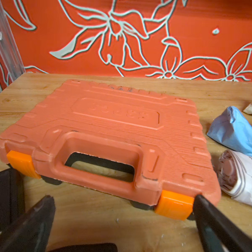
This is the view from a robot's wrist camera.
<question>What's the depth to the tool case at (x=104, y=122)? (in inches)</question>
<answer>8.1 in.</answer>
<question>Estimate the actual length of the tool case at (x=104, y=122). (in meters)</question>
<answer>0.256 m.</answer>
